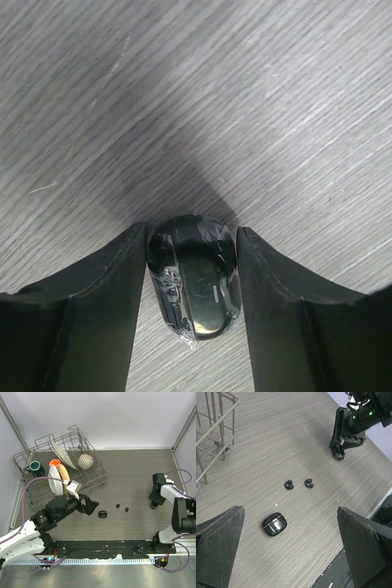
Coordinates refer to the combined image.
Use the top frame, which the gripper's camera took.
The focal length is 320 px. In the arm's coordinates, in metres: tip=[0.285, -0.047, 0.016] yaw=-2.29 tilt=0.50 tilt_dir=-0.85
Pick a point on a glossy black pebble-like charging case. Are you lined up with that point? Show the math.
Glossy black pebble-like charging case: at (197, 274)
Spot straight below the gripper: (190, 234)
Error right in the image ≈ 0.002 m
Error up in the image ≈ -0.009 m
Image right, in the arm's axes = (cos(yaw), sin(yaw)) = (cos(-2.29), sin(-2.29)) = (-0.659, -0.752)
Image up, in the arm's axes = (-sin(yaw), cos(yaw)) = (0.752, -0.659)
Move = error right * image right + error up * image up = 0.002 * (-0.659, -0.752) + (-0.009) * (0.752, -0.659) = (-0.008, 0.004) m
Target = tip + move = (0.285, -0.047) + (-0.008, 0.004) = (0.277, -0.043) m
Distance to move = sqrt((-0.008)^2 + 0.004^2) = 0.009 m
Lined up (within 0.02 m)? 0.009 < 0.02, so yes
